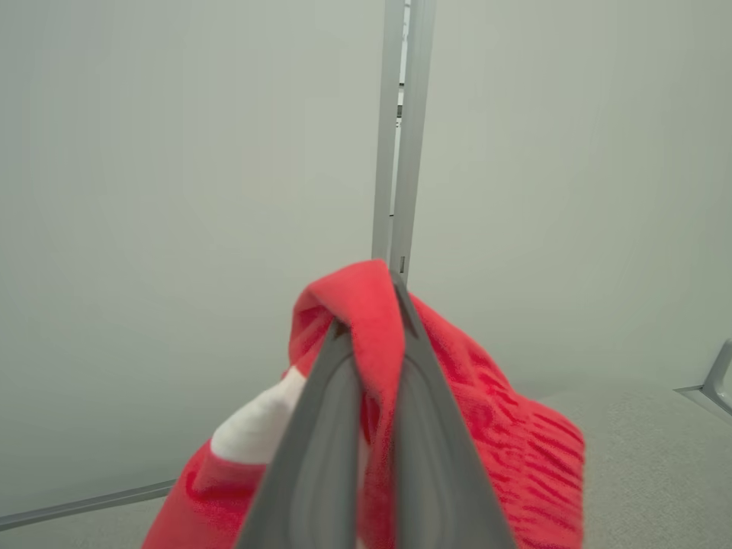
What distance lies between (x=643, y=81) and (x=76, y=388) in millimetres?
869

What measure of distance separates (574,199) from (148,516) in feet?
2.223

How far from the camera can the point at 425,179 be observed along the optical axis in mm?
490

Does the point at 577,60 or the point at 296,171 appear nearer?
the point at 296,171

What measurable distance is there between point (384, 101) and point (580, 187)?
334 mm

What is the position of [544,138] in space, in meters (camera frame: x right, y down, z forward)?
(0.248, -0.189, 0.509)

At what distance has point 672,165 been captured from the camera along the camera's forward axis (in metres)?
0.582

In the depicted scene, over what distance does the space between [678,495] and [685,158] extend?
496 mm

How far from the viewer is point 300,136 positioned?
1.375 feet

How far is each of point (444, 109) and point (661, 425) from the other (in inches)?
21.96

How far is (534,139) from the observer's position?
50.6 centimetres

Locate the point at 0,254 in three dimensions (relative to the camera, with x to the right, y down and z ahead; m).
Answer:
(-0.391, -0.021, 0.381)

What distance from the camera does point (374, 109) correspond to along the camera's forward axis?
1.426 ft

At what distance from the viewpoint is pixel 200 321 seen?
47.3 cm

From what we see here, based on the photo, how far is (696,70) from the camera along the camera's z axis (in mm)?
519

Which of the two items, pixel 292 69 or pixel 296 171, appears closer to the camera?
pixel 292 69

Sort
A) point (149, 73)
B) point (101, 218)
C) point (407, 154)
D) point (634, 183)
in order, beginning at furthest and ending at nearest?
point (634, 183) > point (407, 154) > point (101, 218) > point (149, 73)

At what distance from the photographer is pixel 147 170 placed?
38.8 cm

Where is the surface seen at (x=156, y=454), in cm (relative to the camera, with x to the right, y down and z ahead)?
(-30.7, 26.5, 54.4)

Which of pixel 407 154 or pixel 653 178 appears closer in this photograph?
pixel 407 154

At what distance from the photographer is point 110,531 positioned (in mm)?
356

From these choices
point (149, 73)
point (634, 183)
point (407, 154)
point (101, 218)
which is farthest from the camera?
point (634, 183)

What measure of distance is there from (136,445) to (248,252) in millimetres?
338
